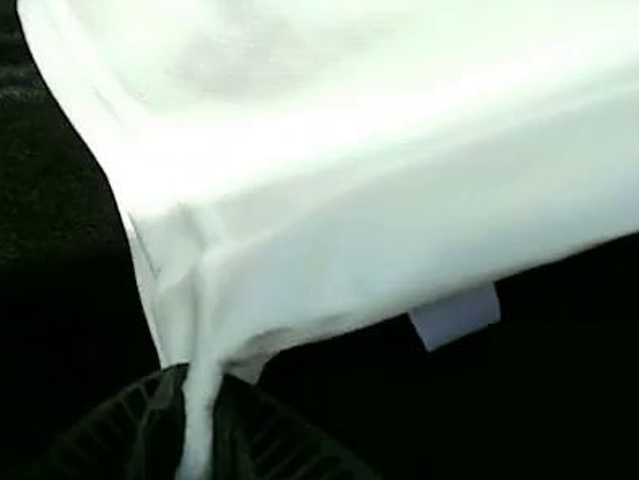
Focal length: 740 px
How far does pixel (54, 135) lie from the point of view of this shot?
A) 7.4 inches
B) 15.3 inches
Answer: A
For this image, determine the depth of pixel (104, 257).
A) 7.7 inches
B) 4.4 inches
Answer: A
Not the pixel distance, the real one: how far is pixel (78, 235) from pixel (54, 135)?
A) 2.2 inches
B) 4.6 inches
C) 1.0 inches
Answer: C
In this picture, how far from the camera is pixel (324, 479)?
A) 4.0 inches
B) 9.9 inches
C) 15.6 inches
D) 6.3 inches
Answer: A
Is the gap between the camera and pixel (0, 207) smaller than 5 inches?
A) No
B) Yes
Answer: A
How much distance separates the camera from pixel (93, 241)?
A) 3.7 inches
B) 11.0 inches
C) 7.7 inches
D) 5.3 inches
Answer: C
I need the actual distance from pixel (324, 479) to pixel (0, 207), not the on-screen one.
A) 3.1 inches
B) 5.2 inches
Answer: B
